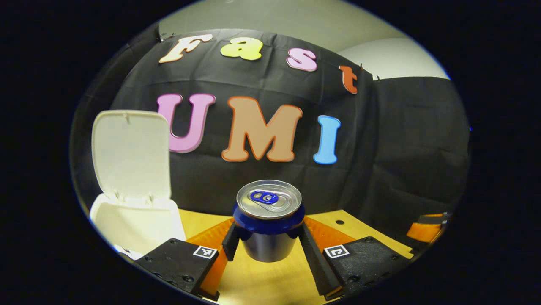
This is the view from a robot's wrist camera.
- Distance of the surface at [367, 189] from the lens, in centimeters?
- 67 centimeters
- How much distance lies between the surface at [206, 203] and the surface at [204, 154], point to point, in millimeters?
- 278 millimeters
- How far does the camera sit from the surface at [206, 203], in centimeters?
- 56 centimeters
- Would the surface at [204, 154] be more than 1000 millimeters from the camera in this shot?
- no
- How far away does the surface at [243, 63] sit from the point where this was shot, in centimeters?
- 50 centimeters
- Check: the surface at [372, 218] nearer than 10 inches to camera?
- no
